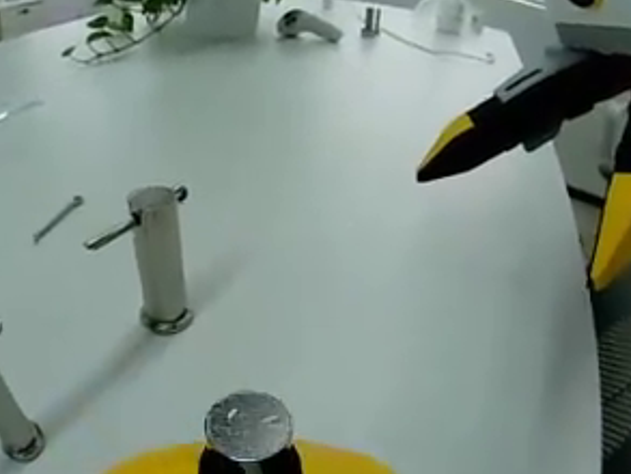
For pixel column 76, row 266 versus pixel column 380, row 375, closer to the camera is pixel column 380, row 375.
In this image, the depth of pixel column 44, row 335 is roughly 18.2 cm.
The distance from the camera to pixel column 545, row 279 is 26.4 cm.
